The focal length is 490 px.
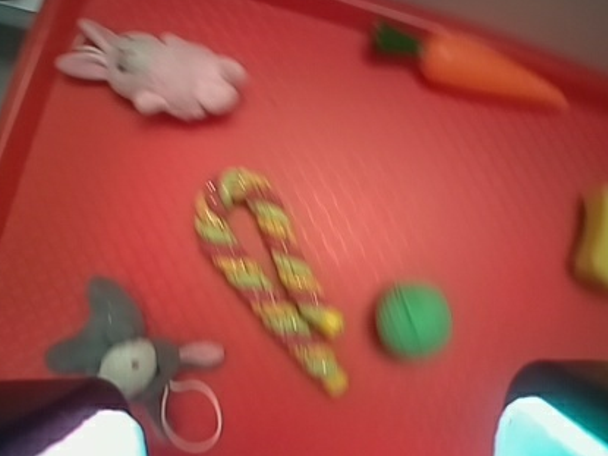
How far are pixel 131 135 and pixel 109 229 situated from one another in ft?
0.18

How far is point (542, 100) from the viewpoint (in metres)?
0.30

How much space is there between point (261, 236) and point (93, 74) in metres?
0.14

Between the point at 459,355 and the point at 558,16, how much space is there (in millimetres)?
208

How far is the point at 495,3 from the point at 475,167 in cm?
9.7

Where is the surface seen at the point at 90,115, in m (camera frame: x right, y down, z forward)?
(-0.126, -0.066, 0.281)

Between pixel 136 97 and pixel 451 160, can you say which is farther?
pixel 451 160

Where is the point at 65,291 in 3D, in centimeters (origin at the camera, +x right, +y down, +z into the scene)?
(-13.6, 3.6, 27.1)

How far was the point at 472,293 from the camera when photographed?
0.945 feet

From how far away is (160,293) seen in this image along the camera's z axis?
0.27 metres

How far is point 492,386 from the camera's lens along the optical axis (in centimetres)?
28.4

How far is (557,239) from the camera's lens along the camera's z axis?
29.6cm

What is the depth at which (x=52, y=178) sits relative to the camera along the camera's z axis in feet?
0.91

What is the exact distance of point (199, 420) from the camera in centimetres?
26.9

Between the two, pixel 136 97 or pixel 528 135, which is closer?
pixel 136 97

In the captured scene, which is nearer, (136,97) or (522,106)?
(136,97)

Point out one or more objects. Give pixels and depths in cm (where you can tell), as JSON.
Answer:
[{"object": "rope toy", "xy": [268, 276]}, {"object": "bunny", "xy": [161, 71], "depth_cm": 25.6}, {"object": "grey plush", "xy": [126, 345], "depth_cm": 23.8}, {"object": "red tray", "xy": [476, 189], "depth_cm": 29.4}]

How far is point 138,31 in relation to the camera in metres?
0.29
